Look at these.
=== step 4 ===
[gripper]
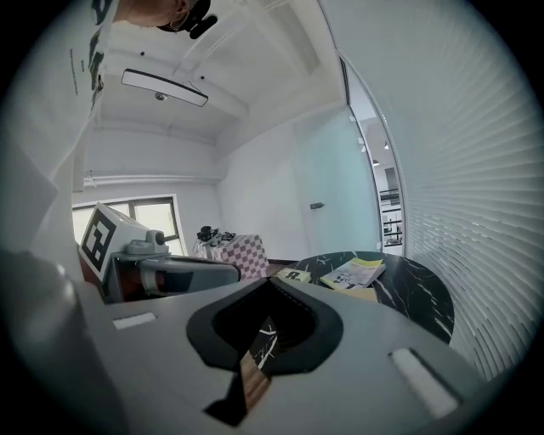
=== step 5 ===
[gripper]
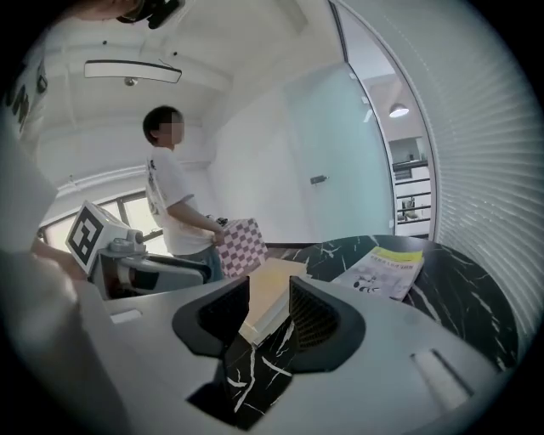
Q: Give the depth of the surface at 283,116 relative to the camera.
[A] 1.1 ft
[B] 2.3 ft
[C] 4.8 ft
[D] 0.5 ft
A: C
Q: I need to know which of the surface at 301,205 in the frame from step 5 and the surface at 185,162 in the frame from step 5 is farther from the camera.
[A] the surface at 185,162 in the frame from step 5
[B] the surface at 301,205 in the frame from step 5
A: A
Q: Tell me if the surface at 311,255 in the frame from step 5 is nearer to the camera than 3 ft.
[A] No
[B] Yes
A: B
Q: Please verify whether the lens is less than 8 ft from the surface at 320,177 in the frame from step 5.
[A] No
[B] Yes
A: B
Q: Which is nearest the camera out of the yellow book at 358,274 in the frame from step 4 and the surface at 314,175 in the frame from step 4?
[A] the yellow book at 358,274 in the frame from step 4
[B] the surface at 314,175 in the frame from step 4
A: A
